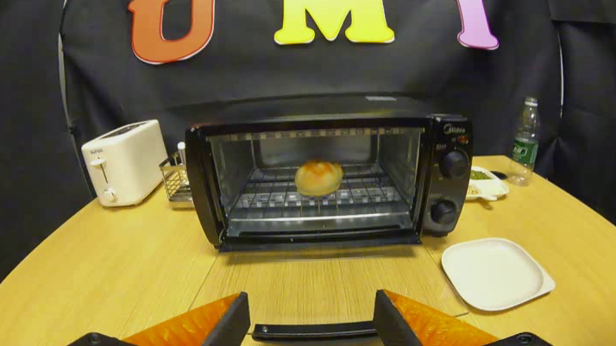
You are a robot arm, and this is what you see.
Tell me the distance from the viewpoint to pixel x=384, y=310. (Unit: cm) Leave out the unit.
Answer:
12
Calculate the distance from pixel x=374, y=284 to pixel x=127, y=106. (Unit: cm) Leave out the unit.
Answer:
85
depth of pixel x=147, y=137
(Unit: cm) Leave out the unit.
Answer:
55
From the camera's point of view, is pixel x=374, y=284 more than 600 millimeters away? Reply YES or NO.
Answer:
NO
